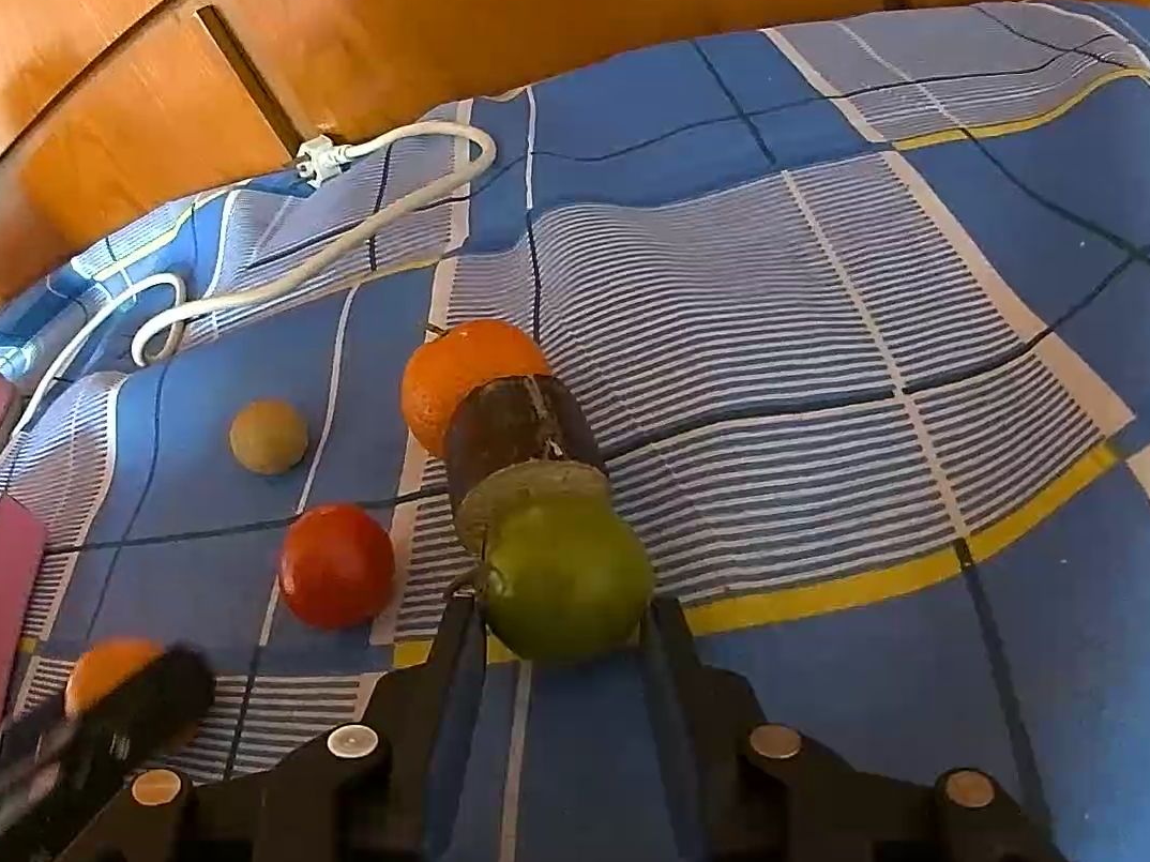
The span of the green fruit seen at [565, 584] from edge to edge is 1.2 inches.
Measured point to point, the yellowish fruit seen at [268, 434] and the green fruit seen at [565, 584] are 5.1 inches apart.
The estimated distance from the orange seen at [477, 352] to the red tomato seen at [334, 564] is 2.4 inches.
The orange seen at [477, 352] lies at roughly 6.2 inches from the camera.
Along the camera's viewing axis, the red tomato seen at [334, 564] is 5.7 inches out.
